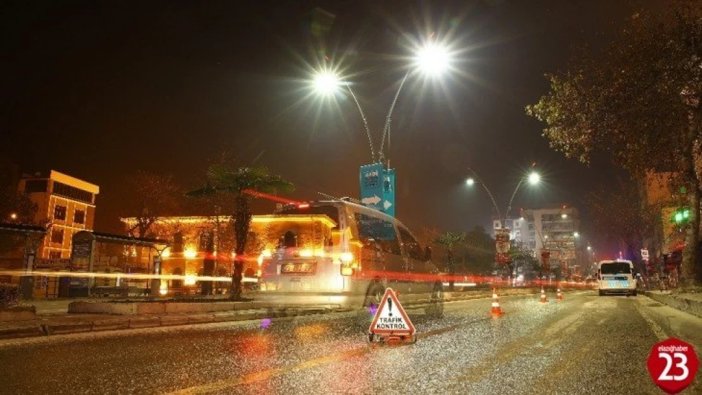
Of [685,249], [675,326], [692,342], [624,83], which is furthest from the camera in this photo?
[685,249]

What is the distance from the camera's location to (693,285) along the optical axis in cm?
1989

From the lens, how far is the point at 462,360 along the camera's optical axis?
6.21 meters

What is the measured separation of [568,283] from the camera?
7794cm

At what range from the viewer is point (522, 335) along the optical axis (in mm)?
8797

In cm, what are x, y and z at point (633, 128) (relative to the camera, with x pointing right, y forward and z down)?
(756, 1433, -185)

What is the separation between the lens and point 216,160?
33.3 metres

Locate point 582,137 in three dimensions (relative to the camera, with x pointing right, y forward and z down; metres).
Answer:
(6.92, 15.98, -1.79)

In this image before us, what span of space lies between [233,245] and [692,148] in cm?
3742

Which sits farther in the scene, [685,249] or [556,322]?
[685,249]

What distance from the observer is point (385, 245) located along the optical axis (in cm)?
1287

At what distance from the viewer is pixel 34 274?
16375 mm

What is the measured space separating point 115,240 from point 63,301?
9.15 ft

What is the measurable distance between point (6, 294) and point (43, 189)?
67.2m

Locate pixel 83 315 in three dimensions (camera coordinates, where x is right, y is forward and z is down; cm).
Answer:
(-555, 1112, 246)

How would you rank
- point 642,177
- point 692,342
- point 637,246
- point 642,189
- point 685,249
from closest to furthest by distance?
point 692,342 < point 642,177 < point 685,249 < point 637,246 < point 642,189

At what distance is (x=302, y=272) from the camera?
11.3 m

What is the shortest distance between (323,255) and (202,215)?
106 ft

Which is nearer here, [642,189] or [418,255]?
[418,255]

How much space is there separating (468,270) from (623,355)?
233ft

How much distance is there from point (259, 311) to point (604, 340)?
831 cm

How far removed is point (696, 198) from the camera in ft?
62.4

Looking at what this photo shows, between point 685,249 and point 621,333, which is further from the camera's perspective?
point 685,249
